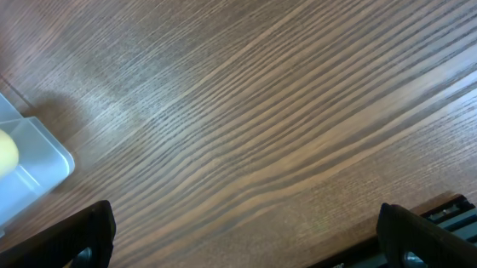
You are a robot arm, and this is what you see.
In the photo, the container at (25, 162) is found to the left of the gripper.
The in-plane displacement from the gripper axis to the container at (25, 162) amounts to 0.260 metres left and 0.109 metres down.
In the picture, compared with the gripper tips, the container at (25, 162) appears higher.
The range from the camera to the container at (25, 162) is 0.312 metres.
